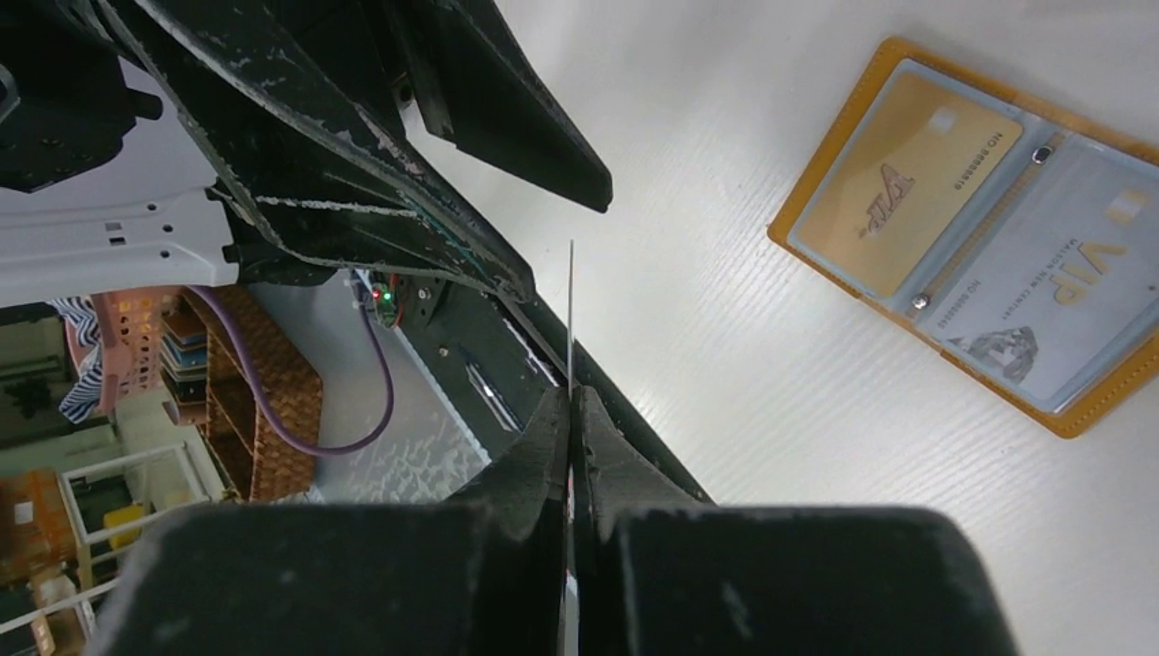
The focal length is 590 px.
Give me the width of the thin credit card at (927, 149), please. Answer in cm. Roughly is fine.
Approximately 5 cm.
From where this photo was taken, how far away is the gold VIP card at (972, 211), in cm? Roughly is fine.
Looks like 25 cm.
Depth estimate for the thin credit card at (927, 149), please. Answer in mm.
The camera is 252 mm from the thin credit card at (927, 149).
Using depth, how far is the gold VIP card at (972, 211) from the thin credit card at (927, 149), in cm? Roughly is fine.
About 3 cm.
